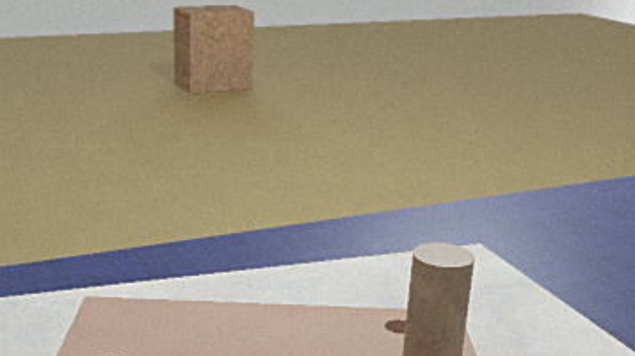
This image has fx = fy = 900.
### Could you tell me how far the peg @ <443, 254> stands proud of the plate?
about 2.7 inches

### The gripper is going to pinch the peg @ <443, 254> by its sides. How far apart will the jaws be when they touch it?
about 0.9 inches

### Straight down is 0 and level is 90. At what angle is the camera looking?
about 72°

